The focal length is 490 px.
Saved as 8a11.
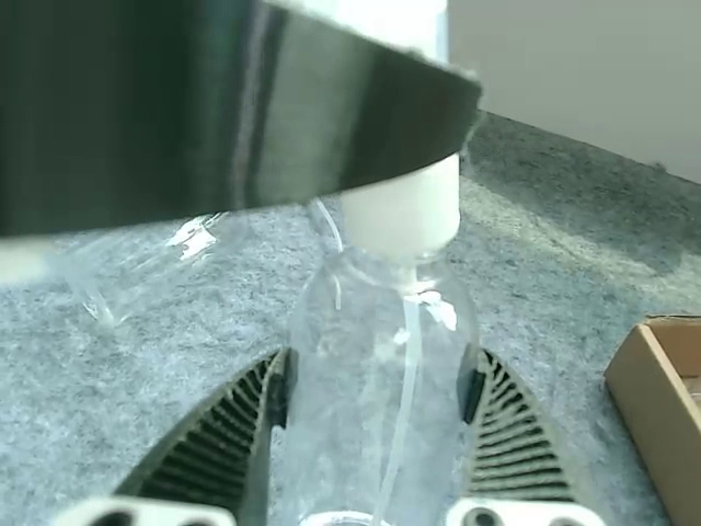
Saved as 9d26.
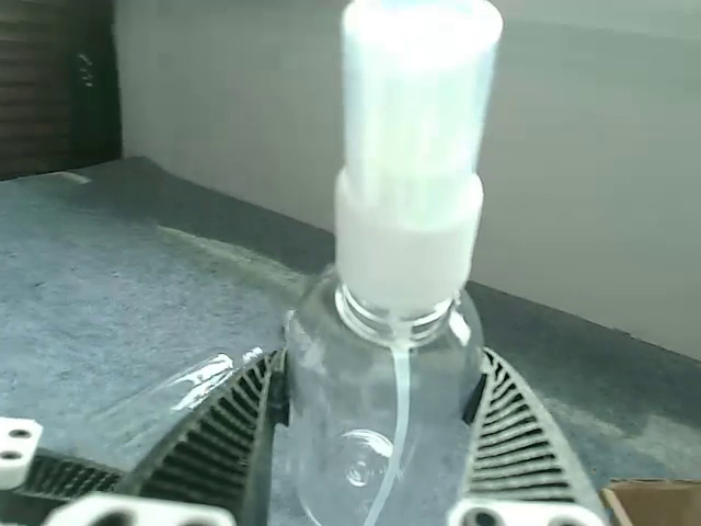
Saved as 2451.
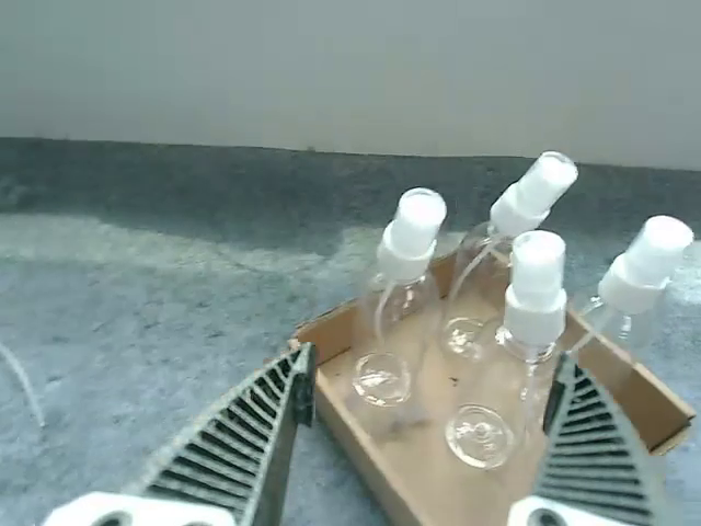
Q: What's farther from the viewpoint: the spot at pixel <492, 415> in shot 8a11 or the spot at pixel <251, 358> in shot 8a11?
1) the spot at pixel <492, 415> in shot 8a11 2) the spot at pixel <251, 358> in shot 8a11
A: 2
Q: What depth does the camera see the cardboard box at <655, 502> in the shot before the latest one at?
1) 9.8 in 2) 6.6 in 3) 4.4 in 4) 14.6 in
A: 1
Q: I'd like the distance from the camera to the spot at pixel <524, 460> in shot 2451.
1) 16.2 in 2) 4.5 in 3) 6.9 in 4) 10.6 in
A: 4
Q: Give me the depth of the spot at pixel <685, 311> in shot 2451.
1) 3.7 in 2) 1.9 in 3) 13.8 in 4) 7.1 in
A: 3
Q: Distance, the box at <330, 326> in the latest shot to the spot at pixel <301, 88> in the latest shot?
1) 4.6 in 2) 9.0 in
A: 2
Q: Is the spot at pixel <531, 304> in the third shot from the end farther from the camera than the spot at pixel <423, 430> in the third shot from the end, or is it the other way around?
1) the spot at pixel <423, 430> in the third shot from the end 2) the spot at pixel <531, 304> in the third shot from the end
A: 2
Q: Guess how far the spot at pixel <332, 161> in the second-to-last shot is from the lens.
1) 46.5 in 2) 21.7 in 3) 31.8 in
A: 2
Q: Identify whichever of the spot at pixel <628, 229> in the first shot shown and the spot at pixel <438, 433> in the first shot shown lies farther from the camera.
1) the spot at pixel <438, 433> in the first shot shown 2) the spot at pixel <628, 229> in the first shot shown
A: 2
